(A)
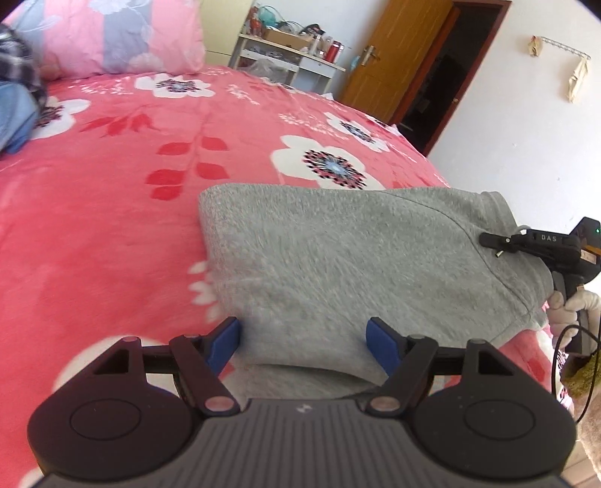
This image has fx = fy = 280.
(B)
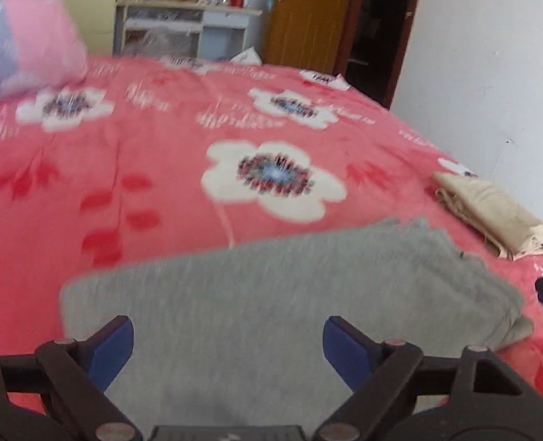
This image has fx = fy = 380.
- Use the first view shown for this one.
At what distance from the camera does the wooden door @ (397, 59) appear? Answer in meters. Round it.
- Roughly 2.0 m
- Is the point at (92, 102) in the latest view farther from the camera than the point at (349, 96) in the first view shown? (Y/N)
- N
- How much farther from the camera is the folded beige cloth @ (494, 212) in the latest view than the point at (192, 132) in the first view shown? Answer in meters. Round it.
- 0.2 m
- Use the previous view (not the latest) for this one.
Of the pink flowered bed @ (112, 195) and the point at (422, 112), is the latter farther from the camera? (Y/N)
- Y
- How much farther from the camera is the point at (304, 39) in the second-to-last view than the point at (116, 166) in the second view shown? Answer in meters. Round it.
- 1.1 m
